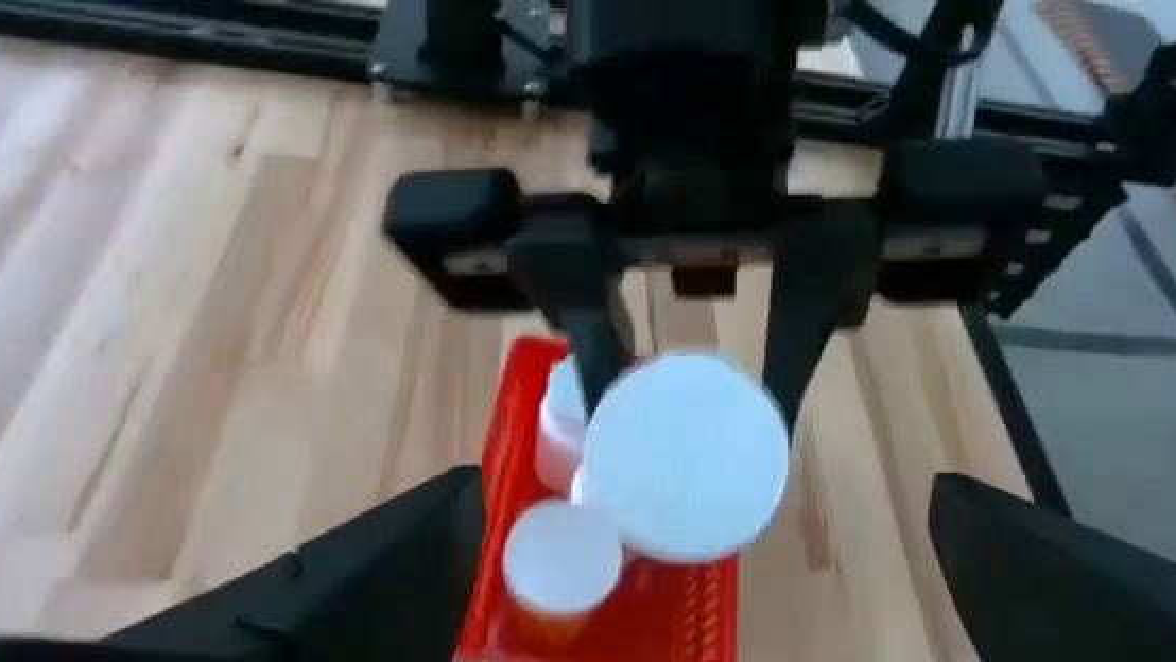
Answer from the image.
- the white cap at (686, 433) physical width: 44 mm
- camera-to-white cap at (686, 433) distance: 149 mm
